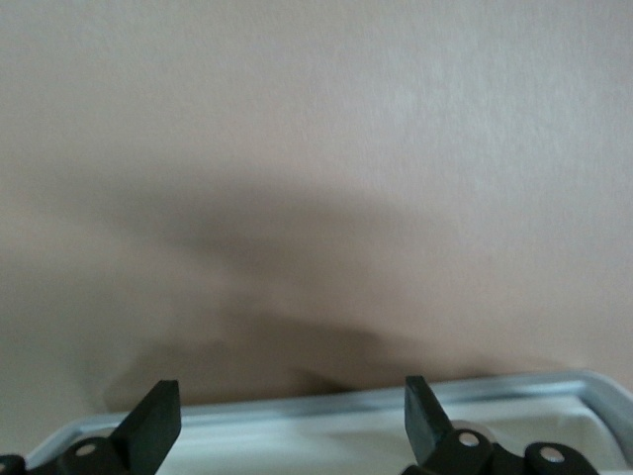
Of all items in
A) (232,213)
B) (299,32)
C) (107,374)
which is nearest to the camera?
(299,32)

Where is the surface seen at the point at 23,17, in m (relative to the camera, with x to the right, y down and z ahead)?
(-0.140, -0.106, 0.180)

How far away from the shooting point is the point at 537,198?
0.173m

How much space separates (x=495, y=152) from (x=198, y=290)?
16.0 cm

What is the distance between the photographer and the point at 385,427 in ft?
0.595

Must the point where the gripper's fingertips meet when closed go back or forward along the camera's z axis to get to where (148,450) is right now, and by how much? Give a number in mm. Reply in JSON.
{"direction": "back", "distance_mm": 41}

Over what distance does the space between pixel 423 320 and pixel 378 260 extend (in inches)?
1.51

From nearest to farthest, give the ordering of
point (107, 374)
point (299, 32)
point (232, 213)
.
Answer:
point (299, 32) < point (232, 213) < point (107, 374)

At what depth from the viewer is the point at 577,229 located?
17.4cm

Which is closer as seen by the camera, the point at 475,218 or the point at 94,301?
the point at 475,218

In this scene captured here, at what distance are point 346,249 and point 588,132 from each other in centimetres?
11.8

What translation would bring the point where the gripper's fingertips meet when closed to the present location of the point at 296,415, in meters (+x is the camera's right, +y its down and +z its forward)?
(-0.001, 0.025, 0.028)

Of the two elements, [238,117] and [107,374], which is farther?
[107,374]

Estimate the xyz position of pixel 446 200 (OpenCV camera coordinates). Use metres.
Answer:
(0.059, -0.019, 0.178)

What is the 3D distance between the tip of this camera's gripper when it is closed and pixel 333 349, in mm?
40

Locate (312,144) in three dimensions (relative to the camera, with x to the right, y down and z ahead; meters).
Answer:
(-0.004, -0.045, 0.179)

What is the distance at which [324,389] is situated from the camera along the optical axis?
0.206m

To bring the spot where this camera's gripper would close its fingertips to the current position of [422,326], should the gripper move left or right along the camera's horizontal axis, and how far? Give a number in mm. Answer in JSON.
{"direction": "right", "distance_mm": 62}

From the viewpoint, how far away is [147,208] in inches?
7.65

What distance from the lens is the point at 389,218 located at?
18.2 cm

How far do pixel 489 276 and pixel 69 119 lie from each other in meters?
0.220

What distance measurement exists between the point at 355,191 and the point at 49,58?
0.525 ft

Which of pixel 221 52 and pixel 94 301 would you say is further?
pixel 94 301

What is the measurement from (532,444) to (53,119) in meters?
0.238

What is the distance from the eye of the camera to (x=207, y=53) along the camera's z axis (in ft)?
0.574

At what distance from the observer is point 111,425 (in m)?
0.209

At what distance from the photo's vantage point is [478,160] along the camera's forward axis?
17.2cm
